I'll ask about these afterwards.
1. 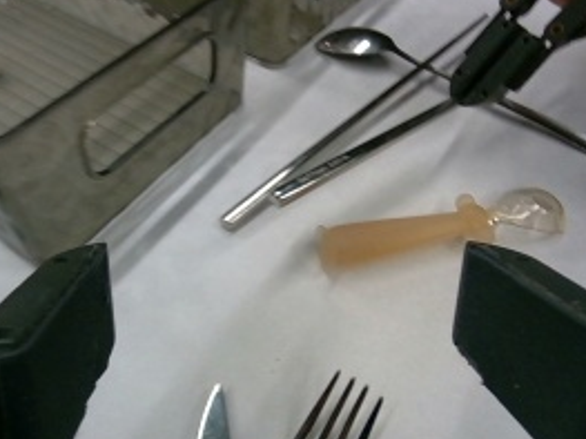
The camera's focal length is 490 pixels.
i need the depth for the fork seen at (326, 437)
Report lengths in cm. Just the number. 17.3
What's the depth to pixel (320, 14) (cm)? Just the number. 31.8
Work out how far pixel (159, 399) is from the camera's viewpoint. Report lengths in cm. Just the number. 17.4
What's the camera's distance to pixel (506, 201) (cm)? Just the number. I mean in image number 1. 24.2
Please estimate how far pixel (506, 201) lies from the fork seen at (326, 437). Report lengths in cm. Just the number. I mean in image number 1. 14.2
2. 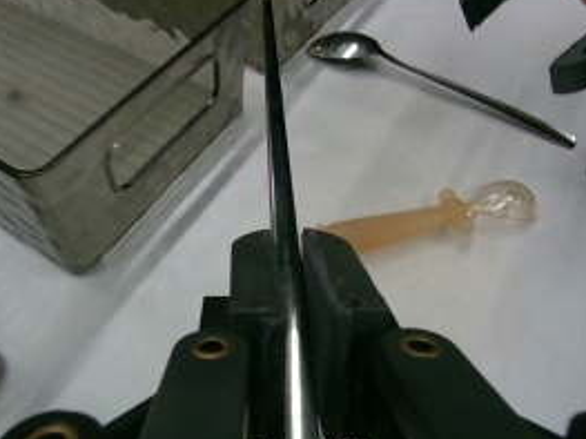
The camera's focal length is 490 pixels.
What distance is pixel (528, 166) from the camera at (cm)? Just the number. 30.0
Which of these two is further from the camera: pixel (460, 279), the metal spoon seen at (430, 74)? metal spoon seen at (430, 74)
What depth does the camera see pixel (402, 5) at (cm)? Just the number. 39.2
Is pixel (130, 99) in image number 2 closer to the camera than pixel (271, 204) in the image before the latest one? Yes
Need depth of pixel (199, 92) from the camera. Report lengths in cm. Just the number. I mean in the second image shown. 25.2
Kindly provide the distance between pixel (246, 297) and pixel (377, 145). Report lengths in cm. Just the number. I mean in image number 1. 11.9
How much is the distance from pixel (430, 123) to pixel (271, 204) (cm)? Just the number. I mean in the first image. 11.4
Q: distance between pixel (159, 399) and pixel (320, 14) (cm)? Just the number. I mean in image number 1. 25.4
